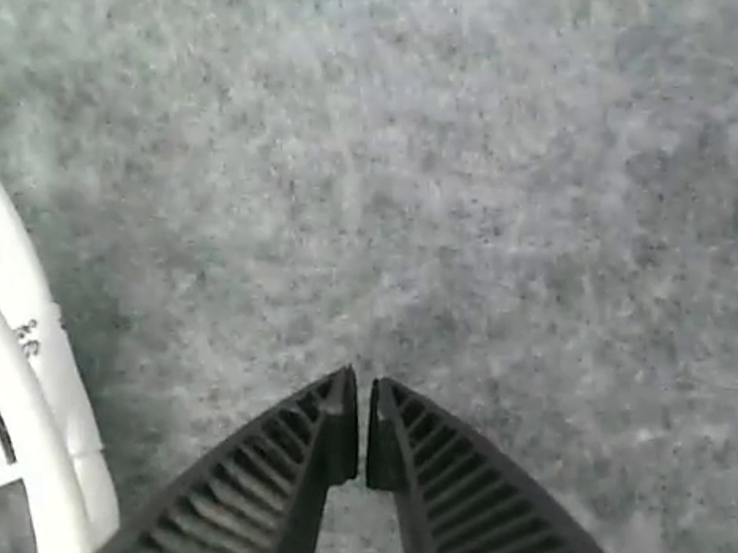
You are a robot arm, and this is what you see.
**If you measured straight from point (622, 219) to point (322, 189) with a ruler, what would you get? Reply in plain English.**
Measured point to point, point (622, 219) and point (322, 189) are 0.062 metres apart.

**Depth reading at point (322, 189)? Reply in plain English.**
Looking through the camera, point (322, 189) is about 0.149 metres away.

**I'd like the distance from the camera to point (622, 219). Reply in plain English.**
The scene depth at point (622, 219) is 0.143 metres.

